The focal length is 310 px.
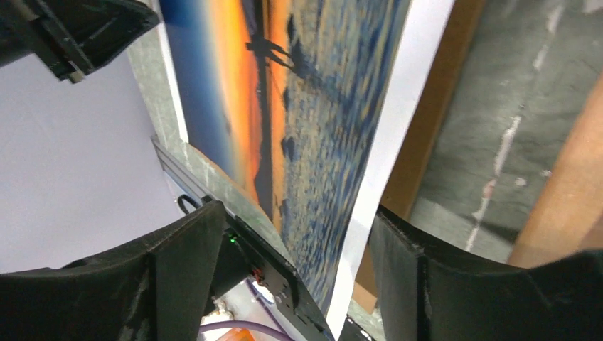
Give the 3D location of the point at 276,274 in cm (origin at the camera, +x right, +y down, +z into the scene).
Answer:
(-3.3, 11.7, 34.1)

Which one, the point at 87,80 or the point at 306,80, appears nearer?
the point at 306,80

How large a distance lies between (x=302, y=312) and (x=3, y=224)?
1.525 feet

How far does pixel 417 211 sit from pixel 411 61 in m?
0.080

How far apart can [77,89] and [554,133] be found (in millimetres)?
552

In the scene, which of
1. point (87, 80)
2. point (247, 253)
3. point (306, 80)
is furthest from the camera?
point (87, 80)

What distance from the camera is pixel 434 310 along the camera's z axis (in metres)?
0.070

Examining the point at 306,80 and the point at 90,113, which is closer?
the point at 306,80

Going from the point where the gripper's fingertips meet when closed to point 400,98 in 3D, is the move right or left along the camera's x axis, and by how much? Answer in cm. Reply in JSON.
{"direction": "right", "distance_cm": 4.2}

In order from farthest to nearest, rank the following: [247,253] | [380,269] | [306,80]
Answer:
[247,253] > [306,80] > [380,269]

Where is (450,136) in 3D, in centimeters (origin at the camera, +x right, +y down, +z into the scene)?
(5.9, -1.4, 12.7)

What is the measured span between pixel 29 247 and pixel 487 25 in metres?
0.661

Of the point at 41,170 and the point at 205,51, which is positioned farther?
the point at 41,170

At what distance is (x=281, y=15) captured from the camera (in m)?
0.165

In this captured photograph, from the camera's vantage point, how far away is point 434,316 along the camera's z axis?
70 mm

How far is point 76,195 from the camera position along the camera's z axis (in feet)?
1.666

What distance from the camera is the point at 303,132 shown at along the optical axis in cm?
18.5

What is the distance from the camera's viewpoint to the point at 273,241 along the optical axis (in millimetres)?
334

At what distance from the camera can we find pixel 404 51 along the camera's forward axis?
0.368 feet

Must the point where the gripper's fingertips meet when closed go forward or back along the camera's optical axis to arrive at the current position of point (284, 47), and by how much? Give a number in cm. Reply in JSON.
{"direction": "forward", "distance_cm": 2.2}

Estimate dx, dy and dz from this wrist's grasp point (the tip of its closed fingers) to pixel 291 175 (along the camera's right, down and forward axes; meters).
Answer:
(-0.005, -0.014, 0.068)

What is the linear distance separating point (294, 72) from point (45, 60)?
193 mm

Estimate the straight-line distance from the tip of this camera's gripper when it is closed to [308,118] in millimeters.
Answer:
55

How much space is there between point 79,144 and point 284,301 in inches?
15.78

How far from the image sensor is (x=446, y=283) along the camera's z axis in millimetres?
64

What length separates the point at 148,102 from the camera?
47.8 centimetres

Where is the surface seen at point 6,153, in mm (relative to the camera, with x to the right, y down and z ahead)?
(-417, -21, 423)
